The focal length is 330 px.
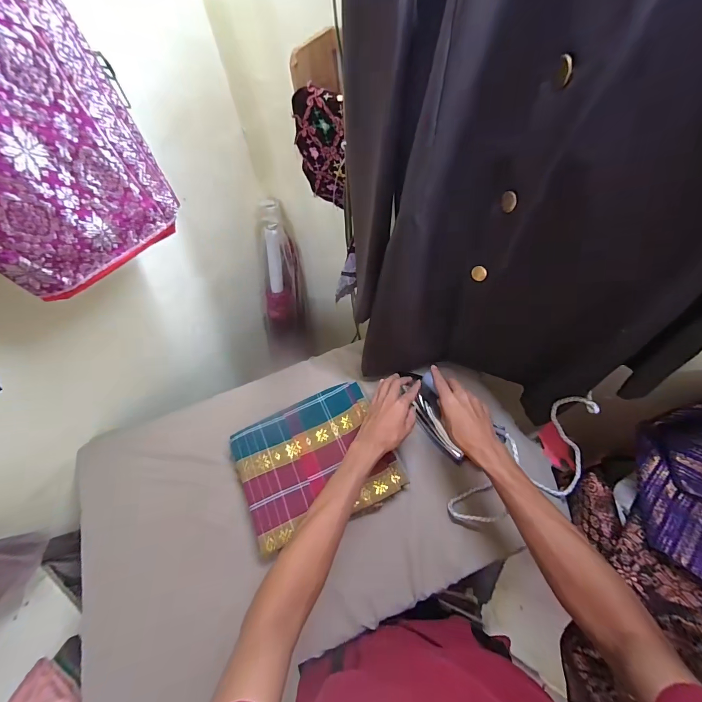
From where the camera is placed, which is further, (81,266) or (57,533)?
(57,533)

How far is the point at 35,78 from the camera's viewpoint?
0.298m

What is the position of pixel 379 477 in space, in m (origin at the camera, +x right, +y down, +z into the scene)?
(0.047, 0.212, 0.559)

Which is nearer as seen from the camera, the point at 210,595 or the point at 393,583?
the point at 393,583

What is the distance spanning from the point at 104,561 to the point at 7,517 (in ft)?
0.580

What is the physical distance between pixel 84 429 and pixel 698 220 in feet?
3.075

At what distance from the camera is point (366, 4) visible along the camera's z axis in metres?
0.276

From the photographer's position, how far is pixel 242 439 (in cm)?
61.2

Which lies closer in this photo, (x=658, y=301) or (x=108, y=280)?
(x=658, y=301)

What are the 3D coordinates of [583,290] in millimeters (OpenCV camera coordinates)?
(290, -76, 415)

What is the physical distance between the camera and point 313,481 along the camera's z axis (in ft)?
1.866

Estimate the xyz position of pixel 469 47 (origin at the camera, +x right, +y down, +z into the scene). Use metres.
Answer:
(0.095, -0.245, 0.270)

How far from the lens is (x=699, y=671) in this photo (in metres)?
0.384

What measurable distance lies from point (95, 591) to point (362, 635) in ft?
1.435

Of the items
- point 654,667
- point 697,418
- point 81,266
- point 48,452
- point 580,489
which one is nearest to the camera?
point 654,667

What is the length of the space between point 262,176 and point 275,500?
0.664 metres

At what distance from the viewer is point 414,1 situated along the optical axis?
27.3cm

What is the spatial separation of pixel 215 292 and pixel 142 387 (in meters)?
0.273

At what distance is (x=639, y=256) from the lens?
1.163 ft

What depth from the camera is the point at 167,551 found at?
23.07 inches

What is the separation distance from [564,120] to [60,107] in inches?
18.31

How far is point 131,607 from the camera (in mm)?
540

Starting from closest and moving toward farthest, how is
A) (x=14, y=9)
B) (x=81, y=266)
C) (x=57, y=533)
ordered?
1. (x=14, y=9)
2. (x=81, y=266)
3. (x=57, y=533)
